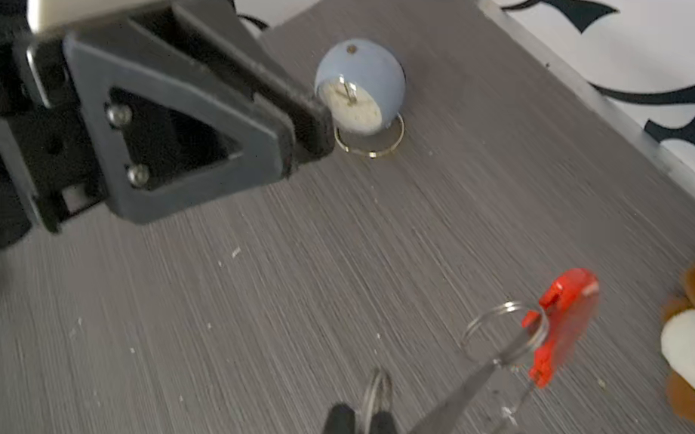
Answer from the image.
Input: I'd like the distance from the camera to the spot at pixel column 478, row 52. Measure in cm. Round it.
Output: About 55 cm from the camera.
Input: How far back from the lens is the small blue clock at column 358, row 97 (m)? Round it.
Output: Close to 0.47 m.
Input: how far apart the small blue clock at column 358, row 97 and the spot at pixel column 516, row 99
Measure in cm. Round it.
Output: Best guess: 18 cm.
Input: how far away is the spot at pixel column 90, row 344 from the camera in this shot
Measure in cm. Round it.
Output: About 51 cm from the camera.
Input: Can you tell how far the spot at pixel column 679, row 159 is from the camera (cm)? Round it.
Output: Roughly 48 cm.
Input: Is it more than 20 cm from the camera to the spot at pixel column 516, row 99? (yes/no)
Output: yes
